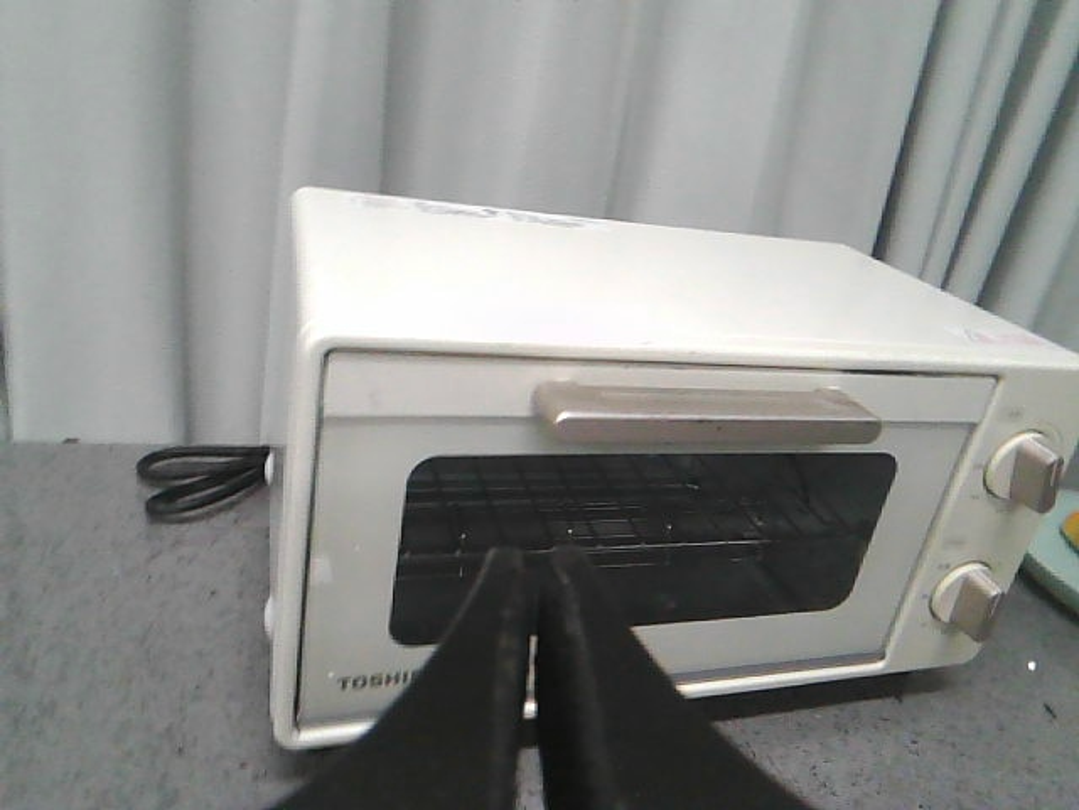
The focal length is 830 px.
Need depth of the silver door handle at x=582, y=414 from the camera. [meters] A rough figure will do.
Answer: Maybe 0.29 m.
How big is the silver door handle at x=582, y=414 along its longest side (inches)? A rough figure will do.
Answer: 5 in.
